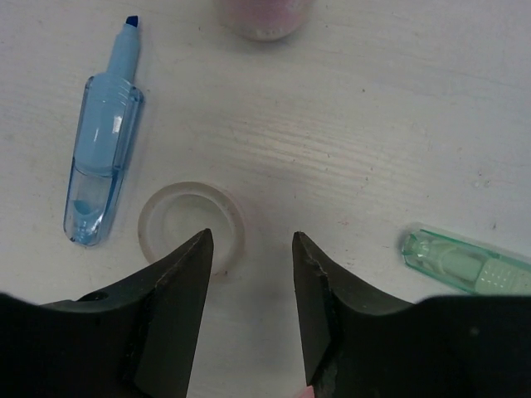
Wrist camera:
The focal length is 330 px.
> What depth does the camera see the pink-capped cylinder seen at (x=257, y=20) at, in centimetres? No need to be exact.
14 centimetres or so.
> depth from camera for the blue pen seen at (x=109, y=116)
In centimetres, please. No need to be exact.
Depth: 15 centimetres.
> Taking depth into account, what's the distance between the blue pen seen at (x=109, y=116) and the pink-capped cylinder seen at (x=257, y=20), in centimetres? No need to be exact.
Roughly 8 centimetres in a straight line.
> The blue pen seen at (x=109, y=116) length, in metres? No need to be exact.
Roughly 0.12 metres.
